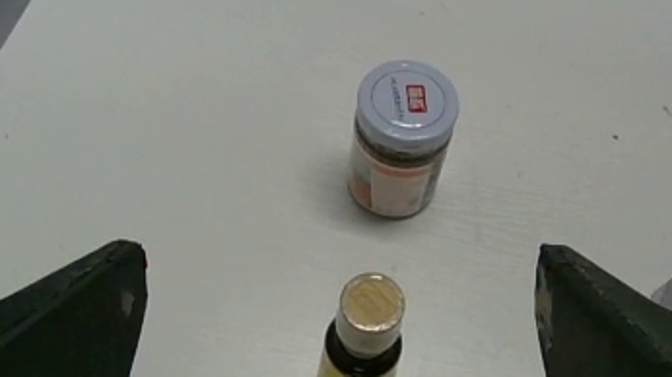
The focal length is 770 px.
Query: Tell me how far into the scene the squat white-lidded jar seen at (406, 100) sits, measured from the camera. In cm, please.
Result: around 45.5 cm
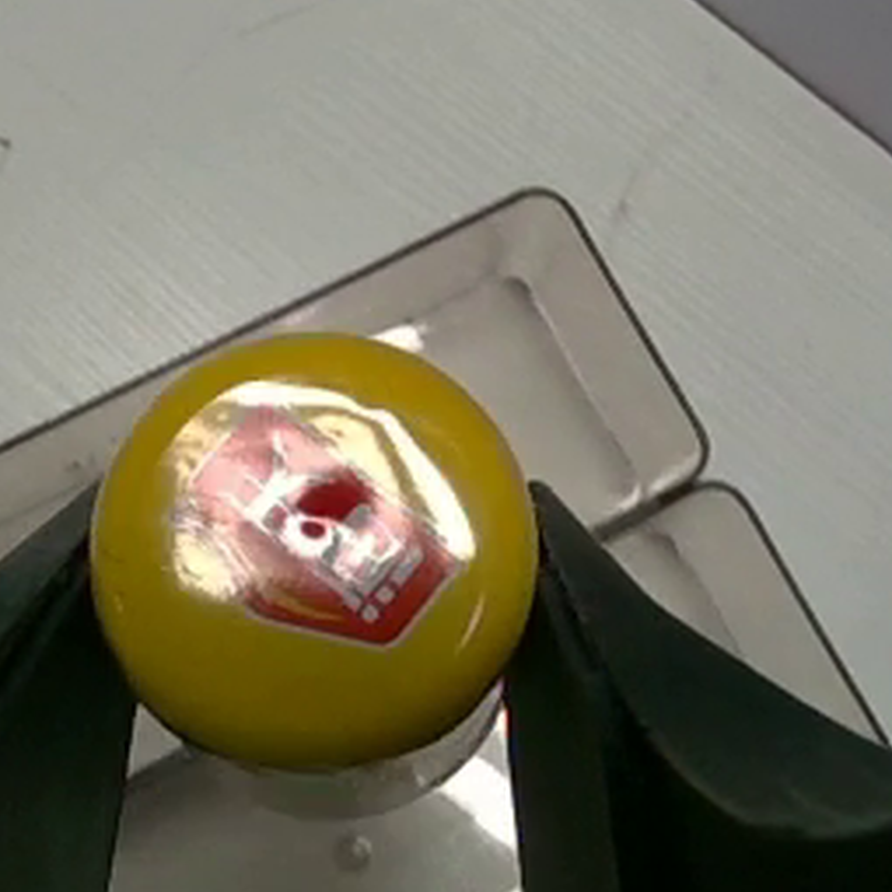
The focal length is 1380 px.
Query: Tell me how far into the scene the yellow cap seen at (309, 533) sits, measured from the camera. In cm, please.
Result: around 10.8 cm
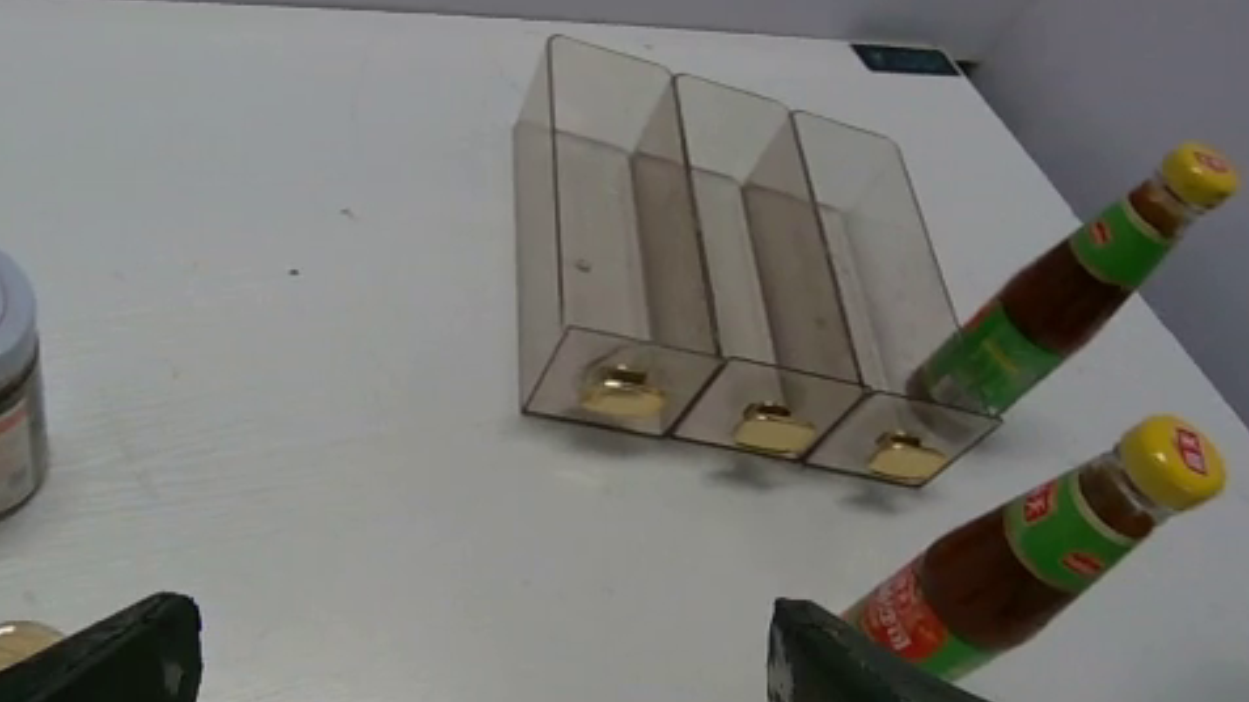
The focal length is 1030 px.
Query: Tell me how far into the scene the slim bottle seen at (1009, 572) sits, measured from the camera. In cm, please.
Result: around 38.5 cm
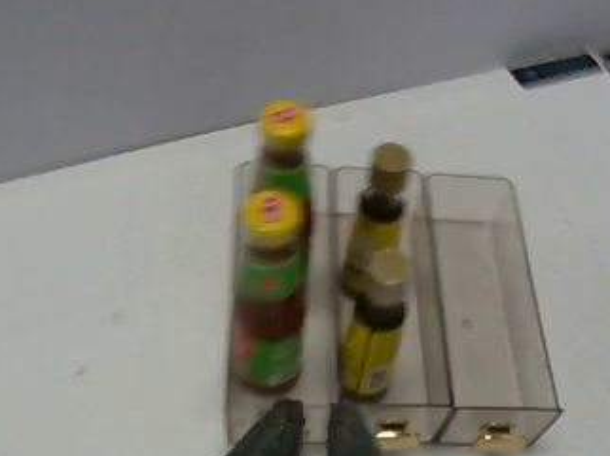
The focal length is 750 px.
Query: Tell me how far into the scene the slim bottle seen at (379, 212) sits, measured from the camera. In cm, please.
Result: around 54.1 cm
